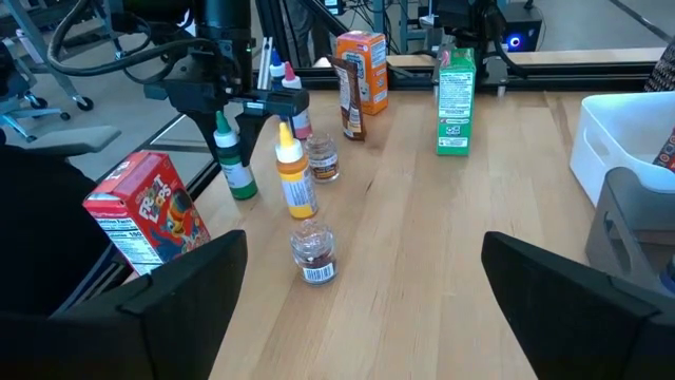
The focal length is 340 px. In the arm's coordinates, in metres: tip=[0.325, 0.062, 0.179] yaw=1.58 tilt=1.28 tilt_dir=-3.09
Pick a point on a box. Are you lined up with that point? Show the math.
Box: pixel (139, 205)
Spot straight below the gripper: below the picture
Gap right in the picture ≈ -0.193 m
Gap up in the picture ≈ 0.148 m
Picture right, in the arm's axes = (cos(yaw), sin(yaw)) = (cos(1.58), sin(1.58)) = (-0.009, 1.000)
Picture up, in the arm's axes = (-sin(yaw), cos(yaw)) = (-1.000, -0.009)
Move = gap right × picture right + gap up × picture up = -0.193 × (-0.009, 1.000) + 0.148 × (-1.000, -0.009) = (-0.146, -0.194) m
Target = tip + move = (0.325, 0.062) + (-0.146, -0.194) = (0.179, -0.132) m
Length of the move = √((-0.146)² + (-0.194)²) = 0.243 m
Lined up (within 0.02 m)? 0.243 ≥ 0.02, so no
